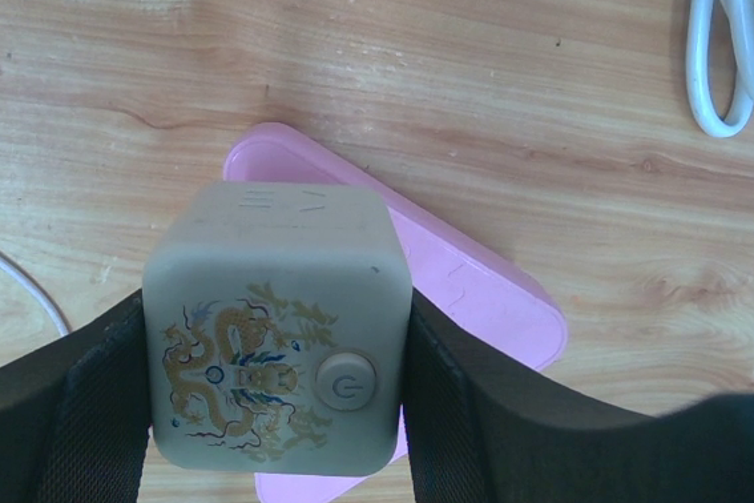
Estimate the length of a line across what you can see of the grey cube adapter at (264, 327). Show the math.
Actual span: about 5.3 cm
Endpoints: (145, 322), (405, 334)
Span in the image = sqrt((405 - 145)^2 + (334 - 322)^2) = 260 px
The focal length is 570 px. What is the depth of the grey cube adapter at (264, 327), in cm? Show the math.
Distance = focal length * actual span / span in the image = 570 * 5.3 / 260 = 11.6 cm
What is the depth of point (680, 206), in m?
0.250
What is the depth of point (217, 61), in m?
0.207
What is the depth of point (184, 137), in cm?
21.2
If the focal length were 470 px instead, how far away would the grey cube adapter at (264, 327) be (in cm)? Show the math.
Distance = focal length * actual span / span in the image = 470 * 5.3 / 260 = 9.6 cm
